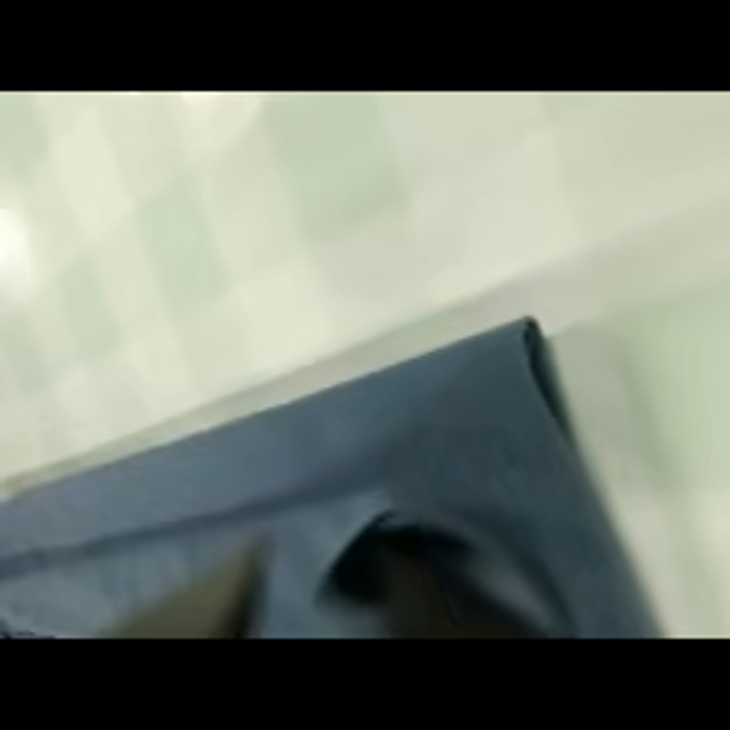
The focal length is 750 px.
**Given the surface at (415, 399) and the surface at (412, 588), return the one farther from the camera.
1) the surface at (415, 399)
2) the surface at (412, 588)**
1

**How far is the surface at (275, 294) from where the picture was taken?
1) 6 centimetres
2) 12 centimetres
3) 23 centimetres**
3

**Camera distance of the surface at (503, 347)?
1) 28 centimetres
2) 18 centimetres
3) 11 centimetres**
2

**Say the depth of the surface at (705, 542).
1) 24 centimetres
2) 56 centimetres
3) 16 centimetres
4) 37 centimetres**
3

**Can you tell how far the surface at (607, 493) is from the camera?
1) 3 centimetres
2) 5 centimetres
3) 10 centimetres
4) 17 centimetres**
4

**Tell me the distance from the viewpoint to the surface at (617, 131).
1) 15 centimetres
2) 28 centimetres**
1

